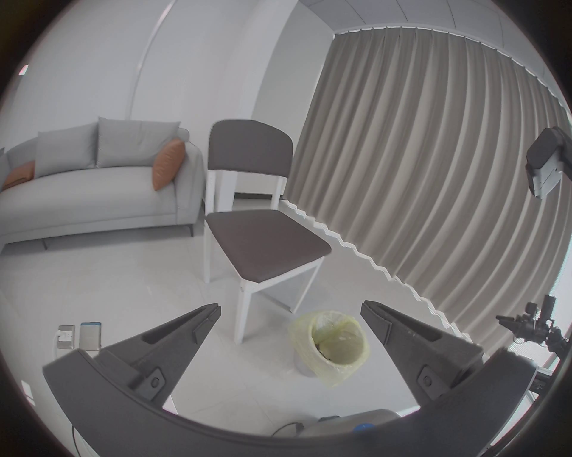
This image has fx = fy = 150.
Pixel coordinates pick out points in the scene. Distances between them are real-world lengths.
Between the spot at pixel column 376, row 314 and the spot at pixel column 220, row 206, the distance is 4.0 feet.
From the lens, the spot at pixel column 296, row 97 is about 5.5 feet away.
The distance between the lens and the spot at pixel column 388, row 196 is 4.3 feet.
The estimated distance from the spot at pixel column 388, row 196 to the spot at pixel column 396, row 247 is 1.7 feet.
